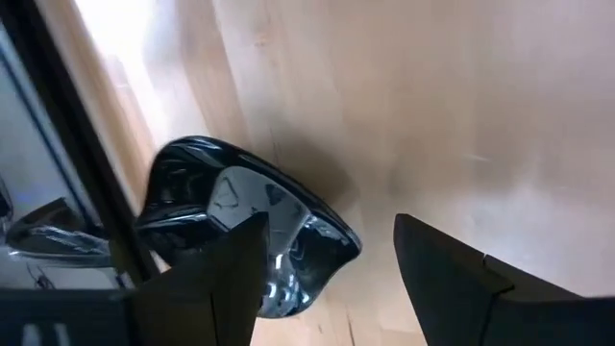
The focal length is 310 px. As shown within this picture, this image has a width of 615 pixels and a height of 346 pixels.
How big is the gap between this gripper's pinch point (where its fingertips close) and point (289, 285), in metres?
0.031

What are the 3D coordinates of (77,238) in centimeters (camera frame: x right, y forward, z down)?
(-12.5, 16.5, 3.4)

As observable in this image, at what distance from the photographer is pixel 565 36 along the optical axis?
0.281ft

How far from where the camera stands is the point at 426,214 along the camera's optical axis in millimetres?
120

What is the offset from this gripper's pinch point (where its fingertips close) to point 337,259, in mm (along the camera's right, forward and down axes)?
(0, 0, 11)

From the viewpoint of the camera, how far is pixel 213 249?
7.4cm

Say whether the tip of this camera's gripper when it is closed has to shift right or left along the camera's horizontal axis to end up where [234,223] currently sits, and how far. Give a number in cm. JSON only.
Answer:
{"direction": "left", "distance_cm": 3.8}

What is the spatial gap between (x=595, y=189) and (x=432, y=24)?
7.4 cm

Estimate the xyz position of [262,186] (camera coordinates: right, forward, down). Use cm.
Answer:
(-1.6, 10.7, 0.4)

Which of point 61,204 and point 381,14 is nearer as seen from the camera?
point 381,14

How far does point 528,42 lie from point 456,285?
7.2 centimetres

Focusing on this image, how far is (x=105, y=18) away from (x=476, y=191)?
6.59 inches

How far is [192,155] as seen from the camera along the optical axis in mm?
110

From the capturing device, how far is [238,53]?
120 mm

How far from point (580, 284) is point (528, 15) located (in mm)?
95

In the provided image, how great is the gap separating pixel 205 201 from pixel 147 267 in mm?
104

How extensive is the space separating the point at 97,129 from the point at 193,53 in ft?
0.256

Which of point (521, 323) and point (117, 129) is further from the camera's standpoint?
point (117, 129)

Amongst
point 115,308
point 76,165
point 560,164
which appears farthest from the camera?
point 76,165

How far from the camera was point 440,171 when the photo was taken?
0.112m

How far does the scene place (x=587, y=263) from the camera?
0.108m

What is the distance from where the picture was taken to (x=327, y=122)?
11.9 cm

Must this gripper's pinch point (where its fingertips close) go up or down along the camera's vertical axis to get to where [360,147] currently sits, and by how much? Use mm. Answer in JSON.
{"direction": "up", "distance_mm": 30}

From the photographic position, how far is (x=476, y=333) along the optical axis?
0.215 ft

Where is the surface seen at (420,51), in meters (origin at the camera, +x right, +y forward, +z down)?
(0.035, 0.099, -0.040)

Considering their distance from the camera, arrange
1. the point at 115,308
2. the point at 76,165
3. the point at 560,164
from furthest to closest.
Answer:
the point at 76,165 → the point at 560,164 → the point at 115,308

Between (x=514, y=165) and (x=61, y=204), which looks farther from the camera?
(x=61, y=204)
